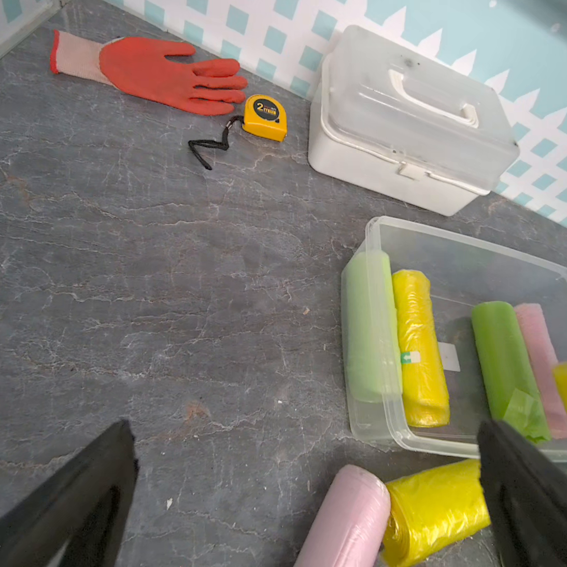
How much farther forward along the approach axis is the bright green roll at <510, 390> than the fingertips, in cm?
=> 21 cm
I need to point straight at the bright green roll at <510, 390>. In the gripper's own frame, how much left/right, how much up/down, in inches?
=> 9 in right; 8 in down
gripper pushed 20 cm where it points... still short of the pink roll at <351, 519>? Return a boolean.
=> false
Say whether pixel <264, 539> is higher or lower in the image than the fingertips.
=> lower
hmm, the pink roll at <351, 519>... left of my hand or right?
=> right
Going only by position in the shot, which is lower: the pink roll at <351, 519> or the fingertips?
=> the pink roll at <351, 519>
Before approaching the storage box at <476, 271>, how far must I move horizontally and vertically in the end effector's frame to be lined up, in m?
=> 0.21 m right; 0.13 m down
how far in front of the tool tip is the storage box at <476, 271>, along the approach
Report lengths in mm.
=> 306 mm
